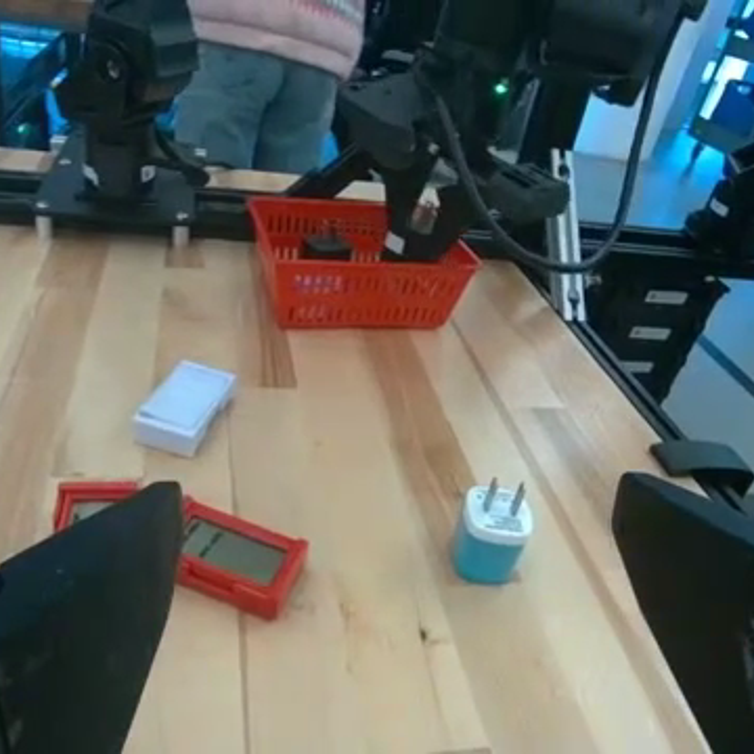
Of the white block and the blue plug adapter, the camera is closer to the blue plug adapter.
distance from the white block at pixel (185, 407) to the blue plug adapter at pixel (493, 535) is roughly 7 in
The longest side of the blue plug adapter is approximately 2 in.
